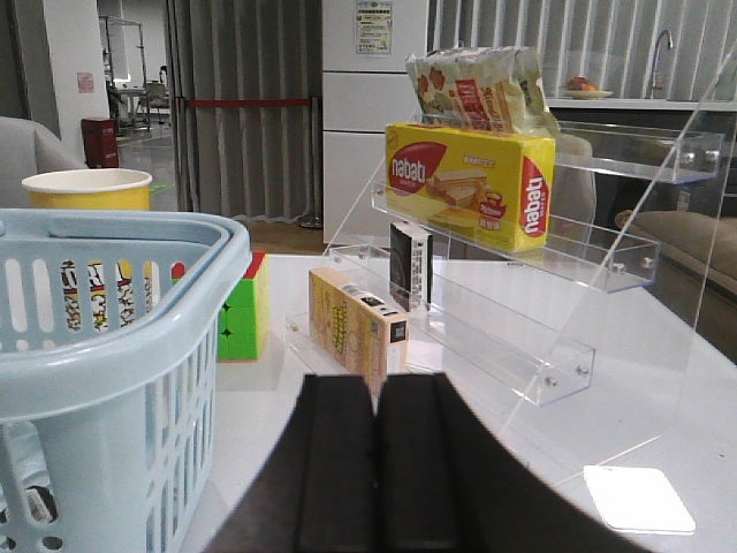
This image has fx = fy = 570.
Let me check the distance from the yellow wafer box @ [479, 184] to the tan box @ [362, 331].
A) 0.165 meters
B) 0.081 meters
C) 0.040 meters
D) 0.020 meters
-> A
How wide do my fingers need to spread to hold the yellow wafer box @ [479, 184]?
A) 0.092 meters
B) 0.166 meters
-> A
